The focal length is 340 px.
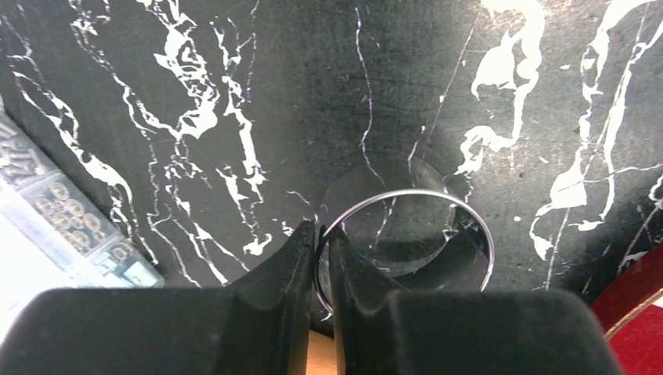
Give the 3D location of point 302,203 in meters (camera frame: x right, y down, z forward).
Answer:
(-0.012, 0.007, 0.178)

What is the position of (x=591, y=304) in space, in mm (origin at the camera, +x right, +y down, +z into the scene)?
(130, 55, 163)

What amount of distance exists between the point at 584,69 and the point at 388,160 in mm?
79

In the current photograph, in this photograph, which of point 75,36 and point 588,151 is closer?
point 588,151

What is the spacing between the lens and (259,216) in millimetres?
189

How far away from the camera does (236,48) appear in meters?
0.149

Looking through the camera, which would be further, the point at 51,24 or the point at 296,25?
the point at 51,24

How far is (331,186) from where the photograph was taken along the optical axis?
16.7 centimetres

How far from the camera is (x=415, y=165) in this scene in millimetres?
151

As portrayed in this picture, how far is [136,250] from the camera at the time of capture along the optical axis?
0.738ft

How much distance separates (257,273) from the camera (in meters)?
0.089

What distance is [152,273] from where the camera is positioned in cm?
22.6

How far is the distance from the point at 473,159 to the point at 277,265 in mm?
99

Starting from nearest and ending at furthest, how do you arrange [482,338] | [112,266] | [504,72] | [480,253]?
[482,338] < [504,72] < [480,253] < [112,266]

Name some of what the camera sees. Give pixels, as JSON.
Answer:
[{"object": "metal ring cutter", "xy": [461, 215]}, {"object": "clear plastic container", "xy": [47, 226]}]

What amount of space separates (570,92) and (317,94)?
0.099 meters

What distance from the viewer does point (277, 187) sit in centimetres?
17.7

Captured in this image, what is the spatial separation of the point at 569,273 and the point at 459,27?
12.5cm
